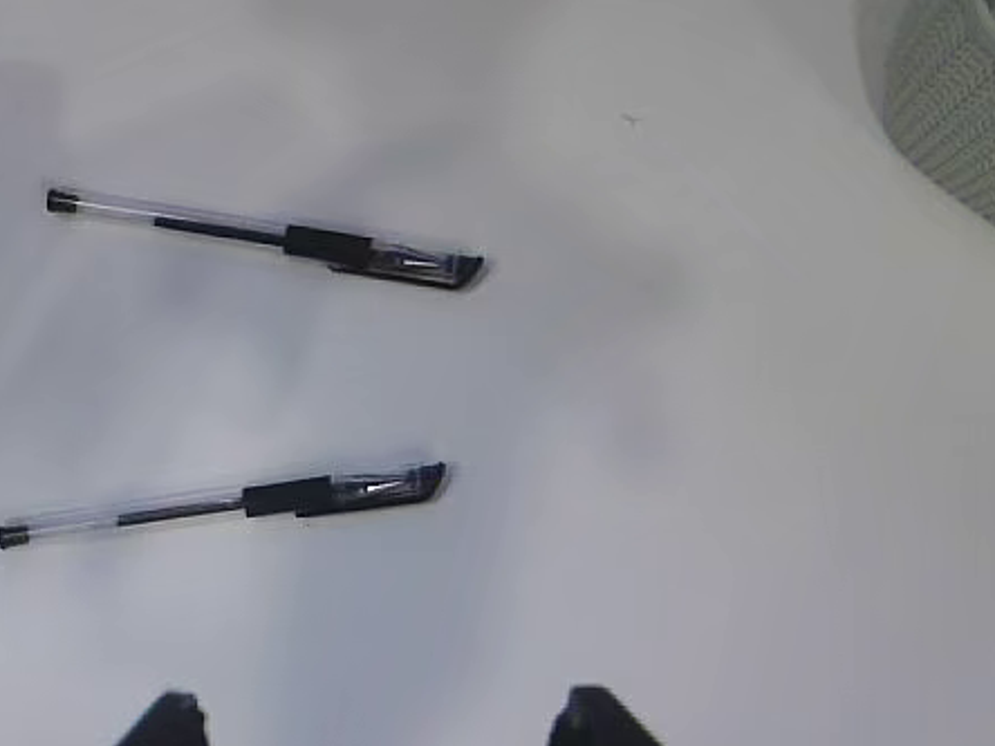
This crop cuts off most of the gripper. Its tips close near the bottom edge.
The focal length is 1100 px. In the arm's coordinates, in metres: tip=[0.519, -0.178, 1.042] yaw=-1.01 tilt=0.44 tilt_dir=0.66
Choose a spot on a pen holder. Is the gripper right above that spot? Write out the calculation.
Pen holder: pixel (987, 119)
Going straight down, the gripper lands at: (394, 575)
Gap right in the picture ~ 0.170 m
Gap up in the picture ~ 0.134 m
Picture right, in the arm's axes = (cos(yaw), sin(yaw)) = (cos(-1.01), sin(-1.01)) = (0.532, -0.847)
Picture up, in the arm's axes = (-sin(yaw), cos(yaw)) = (0.847, 0.532)
Move = gap right * picture right + gap up * picture up = 0.170 * (0.532, -0.847) + 0.134 * (0.847, 0.532) = (0.204, -0.073) m
Target = tip + move = (0.519, -0.178) + (0.204, -0.073) = (0.723, -0.251) m
Length of the move = sqrt(0.204**2 + (-0.073)**2) = 0.217 m
Lined up (within 0.02 m)? 0.217 >= 0.02, so no
